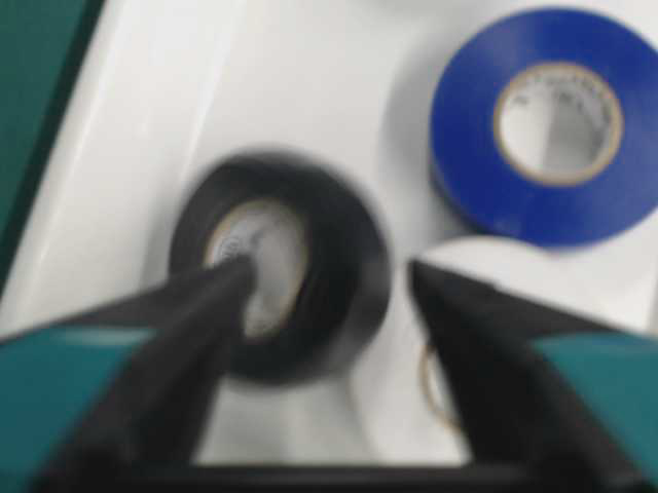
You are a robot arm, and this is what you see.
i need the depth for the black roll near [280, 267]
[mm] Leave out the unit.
188

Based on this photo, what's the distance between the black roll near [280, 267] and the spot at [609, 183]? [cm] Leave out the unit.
9.7

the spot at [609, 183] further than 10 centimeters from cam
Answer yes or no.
yes

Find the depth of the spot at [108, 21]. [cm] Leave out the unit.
19.6

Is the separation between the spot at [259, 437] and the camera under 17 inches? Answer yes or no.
yes

